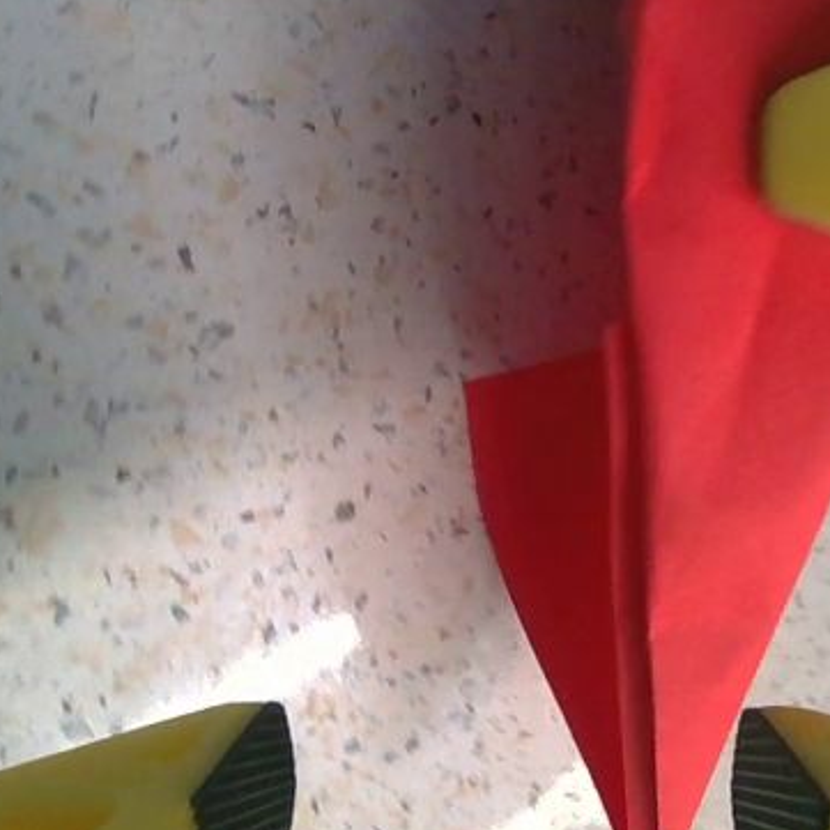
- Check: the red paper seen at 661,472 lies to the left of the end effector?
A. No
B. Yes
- A
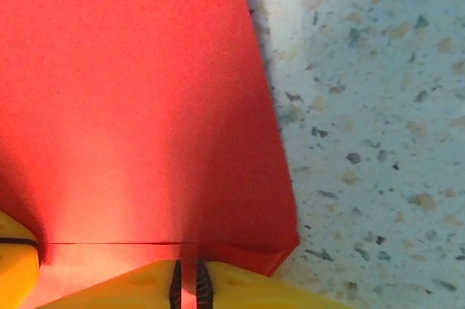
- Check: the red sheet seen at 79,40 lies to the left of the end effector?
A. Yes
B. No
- A
